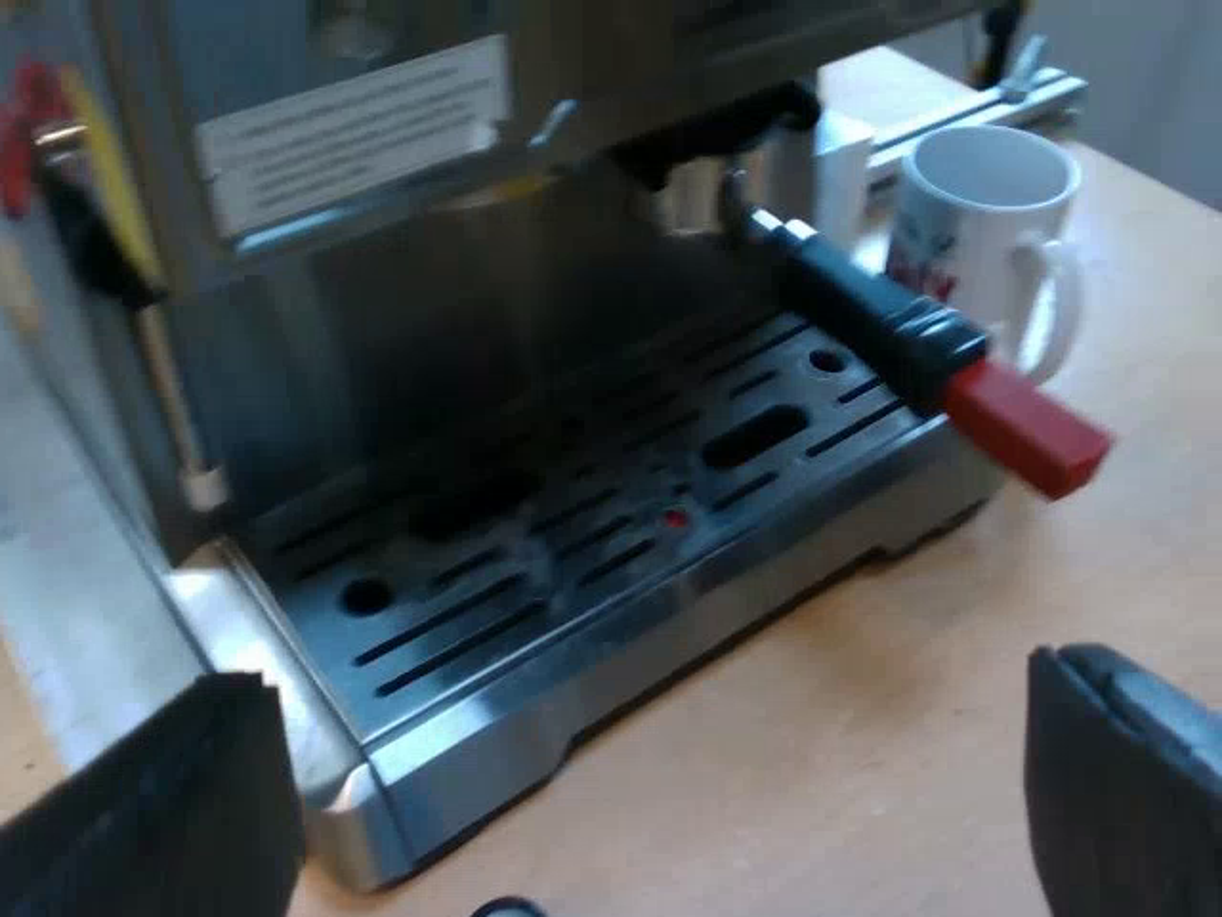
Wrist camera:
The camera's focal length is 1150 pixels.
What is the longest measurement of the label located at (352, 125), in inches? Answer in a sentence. It's about 2.8 inches long.
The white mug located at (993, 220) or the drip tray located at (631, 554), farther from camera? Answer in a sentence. That would be the white mug.
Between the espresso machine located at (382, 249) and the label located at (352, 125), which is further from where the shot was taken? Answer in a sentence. It's the espresso machine.
